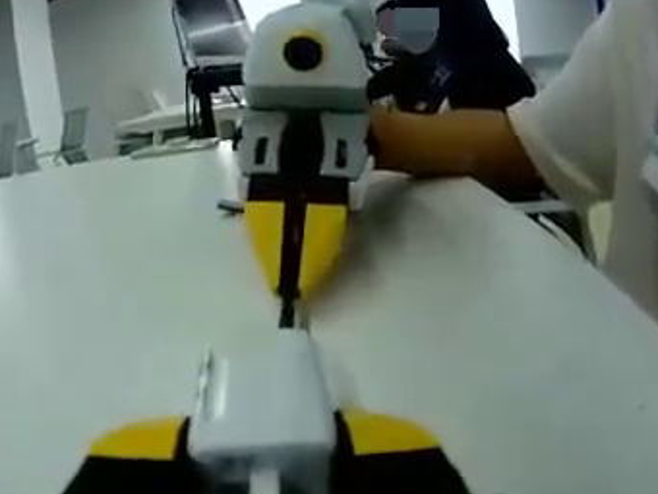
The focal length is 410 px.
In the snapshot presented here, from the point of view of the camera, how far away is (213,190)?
423 millimetres

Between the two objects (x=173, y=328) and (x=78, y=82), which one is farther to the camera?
(x=78, y=82)

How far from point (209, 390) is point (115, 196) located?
42.1 cm

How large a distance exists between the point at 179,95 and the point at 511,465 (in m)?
4.958

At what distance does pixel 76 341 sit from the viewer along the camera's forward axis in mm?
174

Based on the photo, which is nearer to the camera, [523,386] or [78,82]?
[523,386]

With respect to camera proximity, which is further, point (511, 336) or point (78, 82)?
point (78, 82)

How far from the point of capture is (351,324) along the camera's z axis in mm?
187

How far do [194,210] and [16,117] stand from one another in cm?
427.6

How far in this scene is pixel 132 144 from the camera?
88.41 inches

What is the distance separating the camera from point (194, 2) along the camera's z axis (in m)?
0.781

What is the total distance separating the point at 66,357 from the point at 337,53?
22.0cm

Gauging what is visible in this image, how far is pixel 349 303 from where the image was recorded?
204mm

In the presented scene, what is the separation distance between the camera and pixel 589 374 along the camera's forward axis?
13.6cm

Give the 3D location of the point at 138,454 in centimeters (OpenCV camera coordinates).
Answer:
(-4.3, 5.1, 8.2)

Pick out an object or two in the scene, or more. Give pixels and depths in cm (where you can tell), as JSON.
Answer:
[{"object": "black Type-C cable plug", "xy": [287, 308]}, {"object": "white charger adapter", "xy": [262, 413], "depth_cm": 9.4}, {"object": "monitor", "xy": [208, 16], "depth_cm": 81.9}]

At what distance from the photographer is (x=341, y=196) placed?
0.210m

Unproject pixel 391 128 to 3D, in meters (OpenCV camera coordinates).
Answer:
(0.059, -0.106, 0.359)
